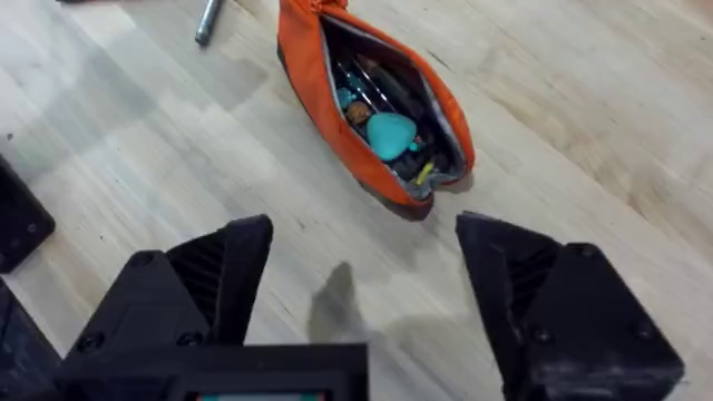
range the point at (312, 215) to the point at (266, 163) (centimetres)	7
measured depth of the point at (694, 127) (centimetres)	37
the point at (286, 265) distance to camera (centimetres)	37
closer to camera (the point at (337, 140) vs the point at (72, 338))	point at (337, 140)
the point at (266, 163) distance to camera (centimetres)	40
